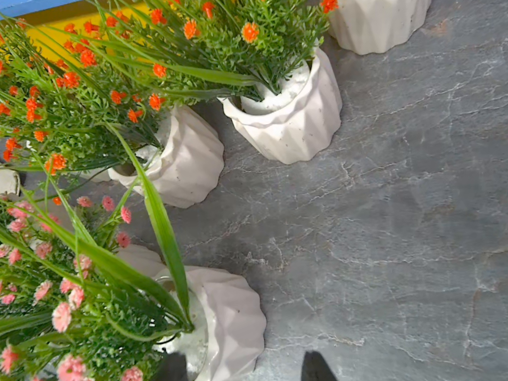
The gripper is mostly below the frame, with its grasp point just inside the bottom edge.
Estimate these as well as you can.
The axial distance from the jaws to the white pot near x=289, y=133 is eighteen centimetres.
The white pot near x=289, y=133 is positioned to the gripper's right.
